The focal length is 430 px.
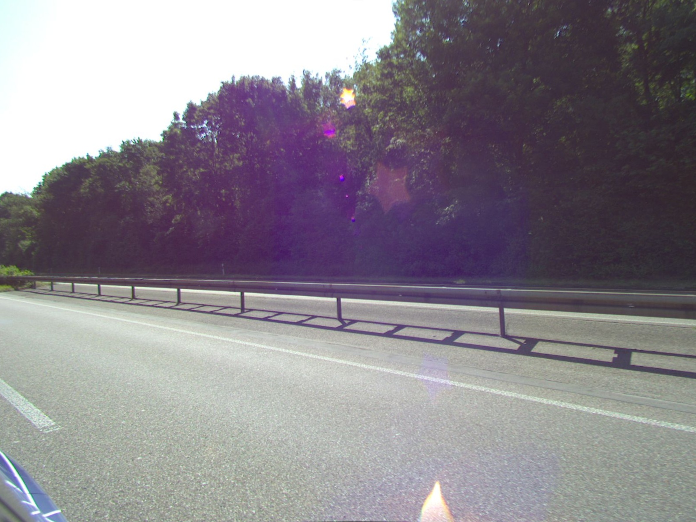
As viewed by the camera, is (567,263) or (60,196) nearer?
(567,263)

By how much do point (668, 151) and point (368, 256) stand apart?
17448 millimetres

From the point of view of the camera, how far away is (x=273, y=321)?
1076 centimetres

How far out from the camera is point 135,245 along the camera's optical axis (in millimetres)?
55708

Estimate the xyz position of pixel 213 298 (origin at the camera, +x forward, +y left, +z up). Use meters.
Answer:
(16.46, 5.02, -1.35)

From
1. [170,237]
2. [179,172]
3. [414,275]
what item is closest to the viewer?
[414,275]

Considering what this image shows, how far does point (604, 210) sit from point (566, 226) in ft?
5.68

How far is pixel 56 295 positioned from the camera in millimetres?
24096

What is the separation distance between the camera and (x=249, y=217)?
4273 centimetres

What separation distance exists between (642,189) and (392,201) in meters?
13.8

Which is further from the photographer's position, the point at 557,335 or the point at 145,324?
the point at 145,324

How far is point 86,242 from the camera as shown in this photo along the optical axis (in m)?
70.3

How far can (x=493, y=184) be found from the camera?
25.4 metres

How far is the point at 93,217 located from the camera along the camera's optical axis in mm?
66557

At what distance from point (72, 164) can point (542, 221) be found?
241ft

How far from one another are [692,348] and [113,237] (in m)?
67.1

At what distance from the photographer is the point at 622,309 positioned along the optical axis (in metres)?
5.99

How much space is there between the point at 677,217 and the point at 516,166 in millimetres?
7947

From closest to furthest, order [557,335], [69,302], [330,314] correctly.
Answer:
[557,335]
[330,314]
[69,302]

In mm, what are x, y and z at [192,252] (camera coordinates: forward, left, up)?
(47331, 16748, 892)

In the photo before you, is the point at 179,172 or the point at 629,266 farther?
the point at 179,172

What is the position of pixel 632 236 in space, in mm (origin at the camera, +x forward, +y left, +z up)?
(19317, -12938, 1087)

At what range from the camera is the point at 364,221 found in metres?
28.9
